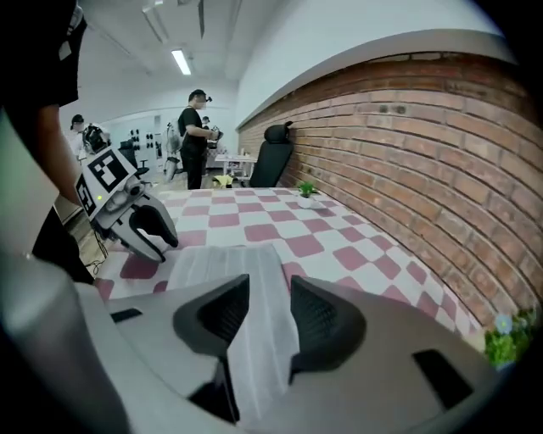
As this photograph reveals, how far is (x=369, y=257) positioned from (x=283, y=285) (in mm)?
240

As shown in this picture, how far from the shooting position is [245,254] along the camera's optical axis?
247 millimetres

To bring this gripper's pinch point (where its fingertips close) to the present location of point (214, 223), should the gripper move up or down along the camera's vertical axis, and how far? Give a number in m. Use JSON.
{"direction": "up", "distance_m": 0.028}

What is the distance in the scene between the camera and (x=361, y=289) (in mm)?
193

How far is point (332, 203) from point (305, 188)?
0.19m

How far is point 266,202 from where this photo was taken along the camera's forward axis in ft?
1.59

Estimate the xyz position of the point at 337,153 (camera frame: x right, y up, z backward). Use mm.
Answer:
(329, 308, -570)

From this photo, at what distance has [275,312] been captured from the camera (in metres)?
0.16

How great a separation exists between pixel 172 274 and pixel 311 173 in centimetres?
81.6

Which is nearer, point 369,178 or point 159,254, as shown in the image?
point 159,254

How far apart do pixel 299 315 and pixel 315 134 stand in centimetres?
87.3

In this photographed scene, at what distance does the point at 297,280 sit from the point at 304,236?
23.7cm

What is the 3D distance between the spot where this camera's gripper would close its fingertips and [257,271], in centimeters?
12.2

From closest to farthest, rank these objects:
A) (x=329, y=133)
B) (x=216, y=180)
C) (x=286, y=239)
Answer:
(x=286, y=239)
(x=329, y=133)
(x=216, y=180)

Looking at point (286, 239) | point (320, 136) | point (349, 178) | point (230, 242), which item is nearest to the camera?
point (230, 242)

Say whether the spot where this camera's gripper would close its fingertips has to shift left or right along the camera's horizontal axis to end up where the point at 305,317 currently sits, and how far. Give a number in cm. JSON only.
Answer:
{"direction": "right", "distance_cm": 3.2}

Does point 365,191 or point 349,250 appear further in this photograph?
point 365,191

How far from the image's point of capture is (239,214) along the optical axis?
38.4 cm

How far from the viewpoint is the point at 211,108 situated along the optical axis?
9.878ft

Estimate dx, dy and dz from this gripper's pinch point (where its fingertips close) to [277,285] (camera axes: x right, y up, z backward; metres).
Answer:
(0.015, -0.065, -0.090)

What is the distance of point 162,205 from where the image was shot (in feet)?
0.68

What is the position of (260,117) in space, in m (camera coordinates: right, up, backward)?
(-0.163, 1.436, -1.634)

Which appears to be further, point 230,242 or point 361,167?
point 361,167

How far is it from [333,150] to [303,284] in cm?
70.0

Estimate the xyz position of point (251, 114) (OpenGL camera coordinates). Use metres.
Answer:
(-0.319, 1.575, -1.703)

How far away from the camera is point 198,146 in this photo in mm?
1298

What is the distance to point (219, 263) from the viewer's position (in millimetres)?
219
